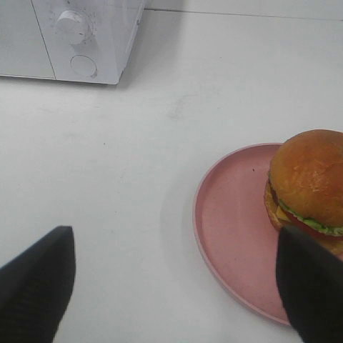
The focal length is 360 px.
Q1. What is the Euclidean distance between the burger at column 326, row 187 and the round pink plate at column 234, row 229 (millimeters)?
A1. 109 millimeters.

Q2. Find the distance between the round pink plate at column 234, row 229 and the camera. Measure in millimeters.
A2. 378 millimeters.

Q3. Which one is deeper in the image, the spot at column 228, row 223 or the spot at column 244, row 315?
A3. The spot at column 228, row 223.

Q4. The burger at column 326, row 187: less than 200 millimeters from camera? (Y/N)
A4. N.

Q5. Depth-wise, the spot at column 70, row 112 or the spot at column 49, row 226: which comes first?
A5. The spot at column 49, row 226.

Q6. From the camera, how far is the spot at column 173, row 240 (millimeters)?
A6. 378 millimeters.

